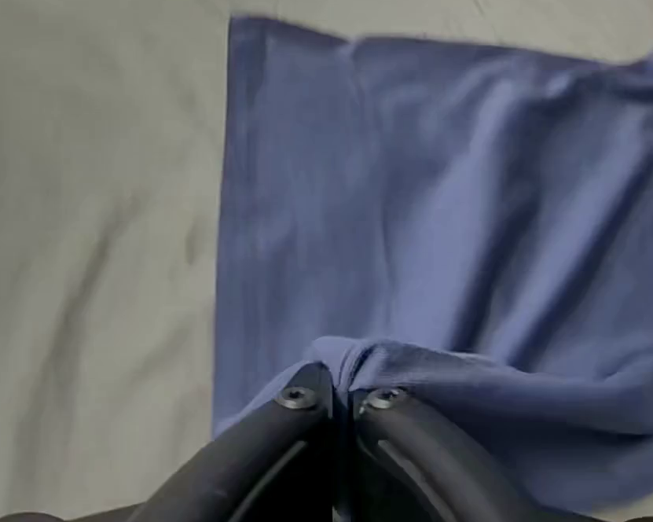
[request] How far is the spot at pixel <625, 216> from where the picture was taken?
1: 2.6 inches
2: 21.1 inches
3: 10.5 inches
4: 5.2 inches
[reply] 3
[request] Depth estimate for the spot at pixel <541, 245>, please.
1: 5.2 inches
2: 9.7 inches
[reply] 2
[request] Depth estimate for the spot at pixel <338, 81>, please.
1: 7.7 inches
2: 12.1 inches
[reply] 2
